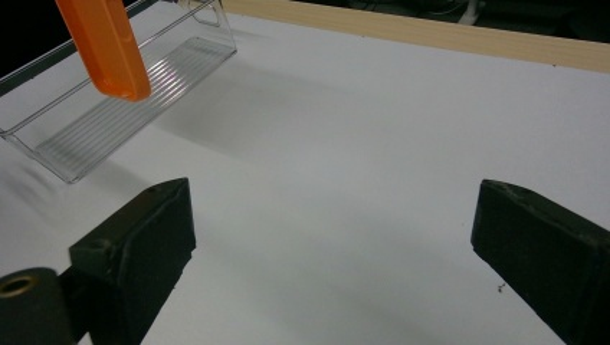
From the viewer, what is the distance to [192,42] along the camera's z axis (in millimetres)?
441

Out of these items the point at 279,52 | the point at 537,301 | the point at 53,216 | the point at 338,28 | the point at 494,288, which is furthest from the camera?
the point at 338,28

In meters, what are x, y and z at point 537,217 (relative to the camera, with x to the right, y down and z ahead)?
(0.054, 0.011, 0.072)

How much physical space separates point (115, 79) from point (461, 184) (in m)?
0.269

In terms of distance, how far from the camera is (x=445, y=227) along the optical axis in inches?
8.73

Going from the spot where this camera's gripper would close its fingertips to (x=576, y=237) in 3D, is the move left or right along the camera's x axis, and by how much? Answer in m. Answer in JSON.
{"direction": "right", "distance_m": 0.047}

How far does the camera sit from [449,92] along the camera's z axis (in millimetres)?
301

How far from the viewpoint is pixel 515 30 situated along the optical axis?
136.9cm

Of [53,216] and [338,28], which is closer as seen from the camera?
[53,216]

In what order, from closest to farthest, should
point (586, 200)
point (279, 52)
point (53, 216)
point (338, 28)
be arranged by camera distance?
point (586, 200), point (53, 216), point (279, 52), point (338, 28)

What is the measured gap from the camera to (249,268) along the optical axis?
226 mm

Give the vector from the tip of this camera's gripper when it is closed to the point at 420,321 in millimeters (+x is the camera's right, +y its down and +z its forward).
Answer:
(62, 84, 76)

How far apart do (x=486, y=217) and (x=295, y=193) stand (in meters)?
0.181

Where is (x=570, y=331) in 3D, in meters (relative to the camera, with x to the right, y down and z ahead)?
(0.056, 0.034, 0.066)

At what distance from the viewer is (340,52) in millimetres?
372

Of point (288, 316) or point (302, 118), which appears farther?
point (302, 118)

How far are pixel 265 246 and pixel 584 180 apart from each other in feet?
0.785

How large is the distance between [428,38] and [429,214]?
10.79 inches

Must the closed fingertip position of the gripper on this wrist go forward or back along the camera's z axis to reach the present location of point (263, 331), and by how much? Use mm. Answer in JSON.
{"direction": "forward", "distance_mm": 86}

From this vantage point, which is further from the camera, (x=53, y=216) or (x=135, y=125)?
(x=135, y=125)

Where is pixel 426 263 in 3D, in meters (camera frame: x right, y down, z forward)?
(0.082, 0.062, 0.209)

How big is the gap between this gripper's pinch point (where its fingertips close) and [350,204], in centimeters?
13.6

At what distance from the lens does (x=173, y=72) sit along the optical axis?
399 millimetres

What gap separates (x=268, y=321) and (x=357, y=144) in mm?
162

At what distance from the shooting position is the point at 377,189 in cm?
25.0

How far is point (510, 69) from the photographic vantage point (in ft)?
1.003

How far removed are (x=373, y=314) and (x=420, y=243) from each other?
0.059 meters
